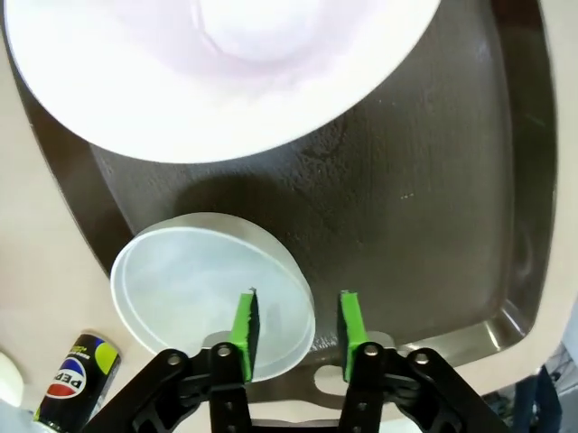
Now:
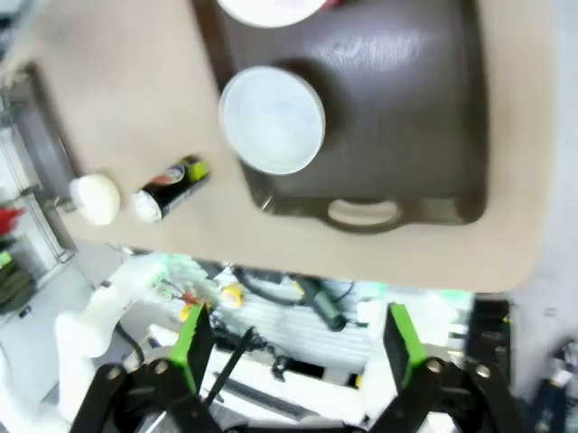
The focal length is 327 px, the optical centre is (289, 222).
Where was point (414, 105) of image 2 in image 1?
[441, 219]
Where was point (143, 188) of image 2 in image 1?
[39, 414]
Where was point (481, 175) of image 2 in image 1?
[530, 288]
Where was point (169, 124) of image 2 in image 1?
[42, 294]
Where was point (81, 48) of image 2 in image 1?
out of view
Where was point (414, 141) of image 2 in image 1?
[439, 269]
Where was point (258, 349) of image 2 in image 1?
out of view
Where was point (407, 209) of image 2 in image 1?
hidden
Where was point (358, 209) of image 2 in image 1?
hidden
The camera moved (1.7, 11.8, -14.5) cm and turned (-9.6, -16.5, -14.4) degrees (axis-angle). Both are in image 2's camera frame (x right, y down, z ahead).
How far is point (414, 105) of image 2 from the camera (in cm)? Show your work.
Match in image 1: (441, 219)
Lens distortion: too large to triangulate
Depth by eye ≈ 29.7 cm
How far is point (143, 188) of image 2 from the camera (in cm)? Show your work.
Match in image 1: (39, 414)
Lens distortion: too large to triangulate
Depth by eye ≈ 39.1 cm
